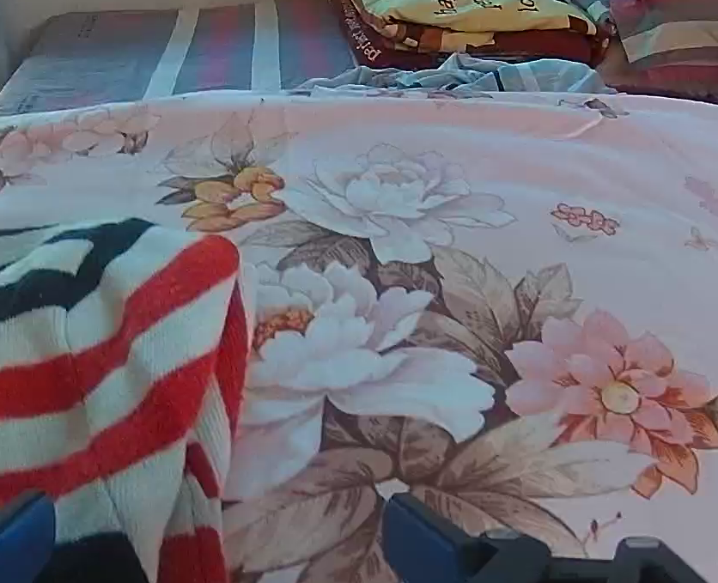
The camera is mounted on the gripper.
* **sensor-to-pixel (x=514, y=60) distance:** 45.1 inches.
* **pixel (x=655, y=270) depth:** 12.2 inches.
* **farther from lens, pixel (x=581, y=134) or pixel (x=461, y=473):** Pixel (x=581, y=134).
* **farthest of pixel (x=323, y=417) and pixel (x=207, y=510):** Pixel (x=323, y=417).
* **direct distance pixel (x=207, y=510)–pixel (x=461, y=473):** 3.7 inches.
